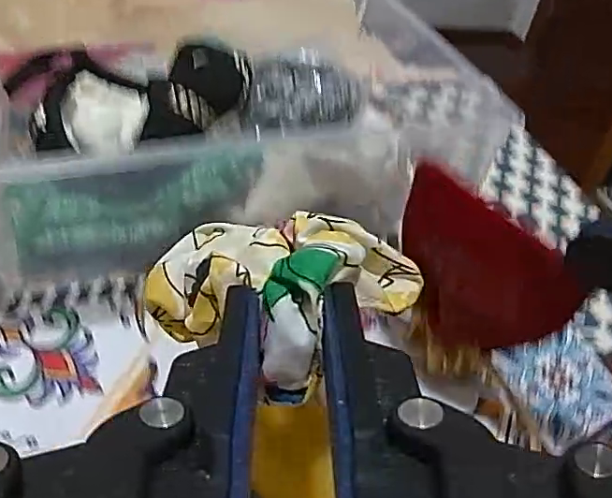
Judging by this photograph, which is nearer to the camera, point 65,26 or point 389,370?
point 389,370

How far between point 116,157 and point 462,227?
0.399ft

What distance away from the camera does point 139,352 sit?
0.221 meters

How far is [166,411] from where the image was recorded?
80mm

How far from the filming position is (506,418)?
0.761ft

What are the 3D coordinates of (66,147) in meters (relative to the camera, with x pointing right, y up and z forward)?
(-0.107, 0.043, 0.240)

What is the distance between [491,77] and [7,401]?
2194mm

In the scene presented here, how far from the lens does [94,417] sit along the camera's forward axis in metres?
0.197

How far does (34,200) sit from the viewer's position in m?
0.183

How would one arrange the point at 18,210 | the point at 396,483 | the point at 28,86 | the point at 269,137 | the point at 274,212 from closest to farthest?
the point at 396,483 → the point at 18,210 → the point at 269,137 → the point at 274,212 → the point at 28,86

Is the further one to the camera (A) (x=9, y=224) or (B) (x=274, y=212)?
(B) (x=274, y=212)

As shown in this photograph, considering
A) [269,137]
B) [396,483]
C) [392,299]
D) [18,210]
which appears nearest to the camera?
[396,483]

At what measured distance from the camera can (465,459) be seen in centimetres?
7.1

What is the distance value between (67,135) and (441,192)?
0.168m

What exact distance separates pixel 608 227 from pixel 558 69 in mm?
2357

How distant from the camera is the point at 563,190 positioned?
1.202 feet

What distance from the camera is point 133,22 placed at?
307mm

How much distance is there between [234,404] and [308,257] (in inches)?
1.86

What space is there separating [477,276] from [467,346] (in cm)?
3.7

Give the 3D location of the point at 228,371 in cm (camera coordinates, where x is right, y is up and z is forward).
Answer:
(-1.3, -2.0, 9.4)

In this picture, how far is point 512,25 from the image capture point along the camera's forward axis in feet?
7.700

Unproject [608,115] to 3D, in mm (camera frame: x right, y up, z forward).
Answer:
(1185, 479, 1978)

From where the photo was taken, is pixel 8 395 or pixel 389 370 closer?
pixel 389 370
